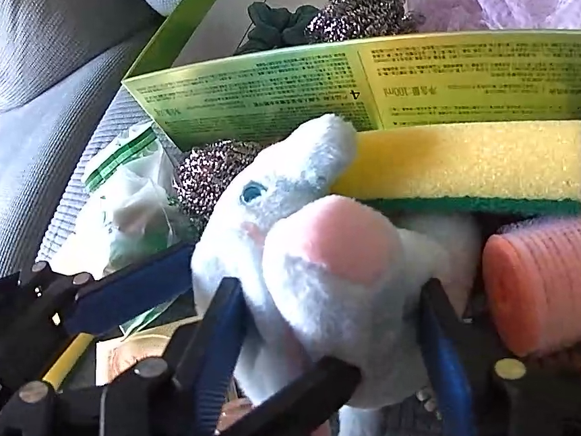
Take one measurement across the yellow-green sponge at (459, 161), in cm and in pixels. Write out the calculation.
True size: about 2.9 cm
Edge pixels: (459, 123), (459, 210)
Apparent size = 210 - 123 = 87 px
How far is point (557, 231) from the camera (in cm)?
11.4
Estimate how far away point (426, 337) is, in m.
0.102
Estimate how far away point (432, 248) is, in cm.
11.9
